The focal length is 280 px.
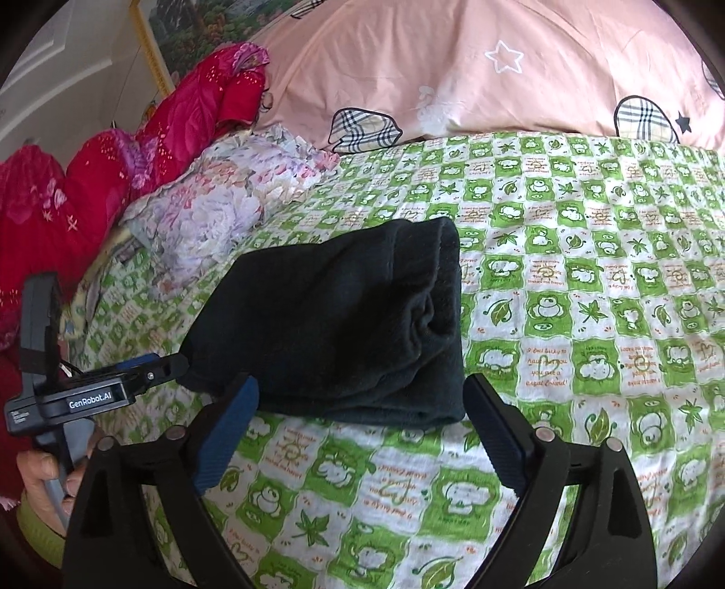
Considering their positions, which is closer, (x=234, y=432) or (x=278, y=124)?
(x=234, y=432)

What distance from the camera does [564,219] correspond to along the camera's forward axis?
23.7 cm

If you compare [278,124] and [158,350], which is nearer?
[158,350]

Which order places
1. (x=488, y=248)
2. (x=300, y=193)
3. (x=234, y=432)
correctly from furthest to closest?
(x=300, y=193) > (x=488, y=248) > (x=234, y=432)

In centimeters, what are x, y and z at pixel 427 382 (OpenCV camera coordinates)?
(3.7, 4.6, 14.5)

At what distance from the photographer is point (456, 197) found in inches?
12.66

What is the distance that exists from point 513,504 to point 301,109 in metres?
0.702

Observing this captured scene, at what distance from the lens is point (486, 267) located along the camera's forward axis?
0.237 meters

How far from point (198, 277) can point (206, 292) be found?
0.074 metres

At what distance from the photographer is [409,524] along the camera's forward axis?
0.117 meters

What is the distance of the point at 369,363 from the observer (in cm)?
14.1

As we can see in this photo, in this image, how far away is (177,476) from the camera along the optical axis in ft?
0.164

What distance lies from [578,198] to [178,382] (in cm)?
47.6

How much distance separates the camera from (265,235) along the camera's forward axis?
1.449 ft

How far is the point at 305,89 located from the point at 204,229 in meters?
0.356

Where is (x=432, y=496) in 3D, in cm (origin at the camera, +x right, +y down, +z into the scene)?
(4.2, 11.3, 12.6)

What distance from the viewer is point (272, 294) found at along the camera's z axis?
21.4cm

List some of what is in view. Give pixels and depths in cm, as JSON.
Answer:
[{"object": "pink cover", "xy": [476, 77], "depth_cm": 30.1}]
